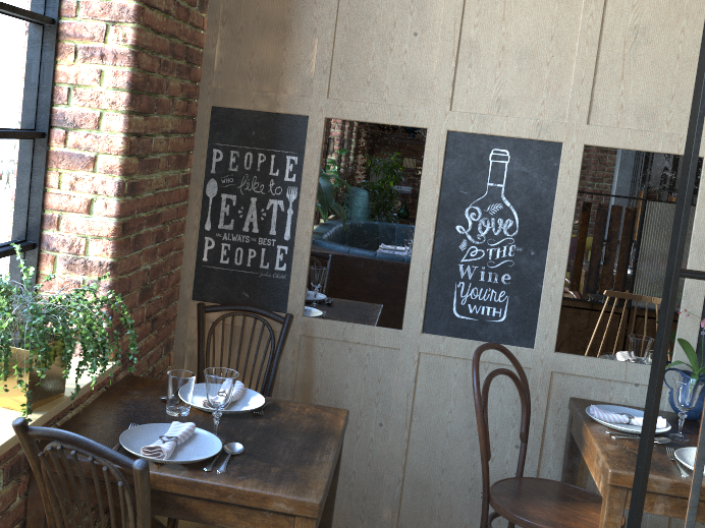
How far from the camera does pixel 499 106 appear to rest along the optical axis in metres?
3.31

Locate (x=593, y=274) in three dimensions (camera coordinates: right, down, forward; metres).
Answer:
(0.87, 0.03, 3.37)

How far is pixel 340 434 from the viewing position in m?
2.66

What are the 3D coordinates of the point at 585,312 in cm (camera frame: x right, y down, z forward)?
(84, 18, 339)

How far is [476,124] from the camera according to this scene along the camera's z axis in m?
3.32

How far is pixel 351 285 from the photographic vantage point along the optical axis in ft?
11.3

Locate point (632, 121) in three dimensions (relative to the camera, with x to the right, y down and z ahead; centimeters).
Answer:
(99, -51, 328)

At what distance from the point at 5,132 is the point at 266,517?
124cm

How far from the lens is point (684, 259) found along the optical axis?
3.33 m

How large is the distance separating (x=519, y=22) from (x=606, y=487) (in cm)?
162

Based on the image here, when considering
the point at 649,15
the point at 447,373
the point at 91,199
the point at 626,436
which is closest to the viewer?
the point at 91,199

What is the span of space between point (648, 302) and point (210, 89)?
1.80m

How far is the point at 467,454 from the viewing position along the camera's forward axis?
3.50 meters

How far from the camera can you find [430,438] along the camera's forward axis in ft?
11.5

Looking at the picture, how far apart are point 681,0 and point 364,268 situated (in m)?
1.46

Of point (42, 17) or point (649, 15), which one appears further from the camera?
point (649, 15)

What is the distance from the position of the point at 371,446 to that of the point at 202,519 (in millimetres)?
1389

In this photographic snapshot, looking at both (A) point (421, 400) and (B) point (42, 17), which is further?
(A) point (421, 400)

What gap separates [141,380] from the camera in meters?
2.90

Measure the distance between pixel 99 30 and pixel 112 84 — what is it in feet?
0.55

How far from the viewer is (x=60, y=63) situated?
104 inches

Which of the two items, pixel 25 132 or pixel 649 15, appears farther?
pixel 649 15

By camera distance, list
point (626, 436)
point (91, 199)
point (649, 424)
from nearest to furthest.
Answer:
point (649, 424)
point (91, 199)
point (626, 436)
